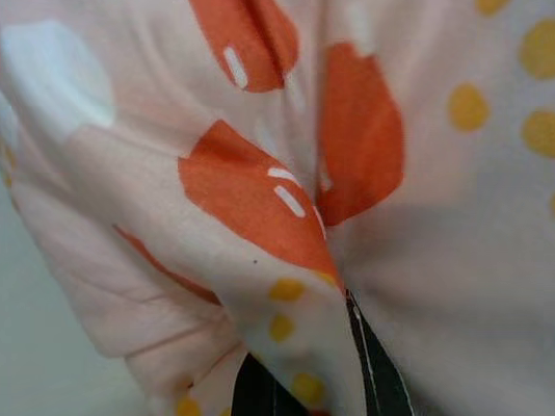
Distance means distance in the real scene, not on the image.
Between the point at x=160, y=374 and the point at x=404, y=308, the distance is 7.6 centimeters.
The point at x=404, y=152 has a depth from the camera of 8.4 centimeters.
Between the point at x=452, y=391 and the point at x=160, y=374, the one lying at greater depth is the point at x=160, y=374.
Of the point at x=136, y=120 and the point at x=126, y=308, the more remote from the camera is the point at x=126, y=308.
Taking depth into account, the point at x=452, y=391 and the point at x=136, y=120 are 7.7 centimeters apart.
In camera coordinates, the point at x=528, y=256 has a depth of 7.1 centimeters.
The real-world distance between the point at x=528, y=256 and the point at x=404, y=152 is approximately 2.9 centimeters.
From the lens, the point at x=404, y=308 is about 8.4 centimeters away.
